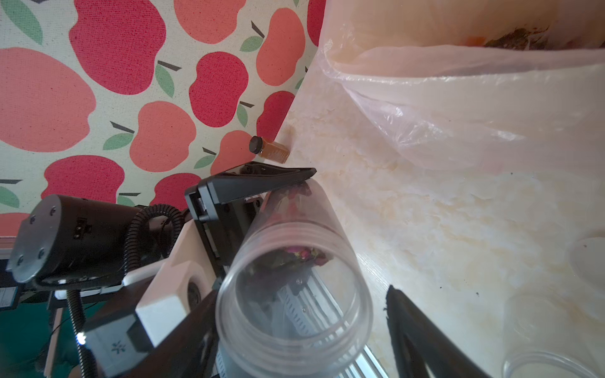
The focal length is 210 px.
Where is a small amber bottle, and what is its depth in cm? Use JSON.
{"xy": [274, 151], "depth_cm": 57.9}
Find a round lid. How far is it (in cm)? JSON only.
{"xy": [257, 140], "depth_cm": 54.2}
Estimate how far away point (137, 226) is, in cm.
15.9
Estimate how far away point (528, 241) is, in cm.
26.7
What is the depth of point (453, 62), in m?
0.120
